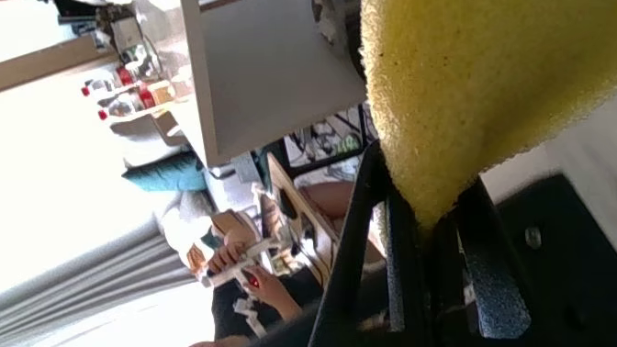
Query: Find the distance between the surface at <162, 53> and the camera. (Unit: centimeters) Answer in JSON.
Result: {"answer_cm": 166}
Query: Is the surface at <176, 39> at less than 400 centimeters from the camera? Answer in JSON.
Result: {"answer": true}
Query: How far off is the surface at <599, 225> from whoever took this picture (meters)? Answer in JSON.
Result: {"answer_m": 0.20}
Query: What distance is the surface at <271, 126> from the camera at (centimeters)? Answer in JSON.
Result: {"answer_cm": 172}
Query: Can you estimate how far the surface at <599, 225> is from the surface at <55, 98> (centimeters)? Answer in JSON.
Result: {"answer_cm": 378}
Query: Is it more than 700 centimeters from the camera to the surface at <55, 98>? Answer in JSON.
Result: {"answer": false}
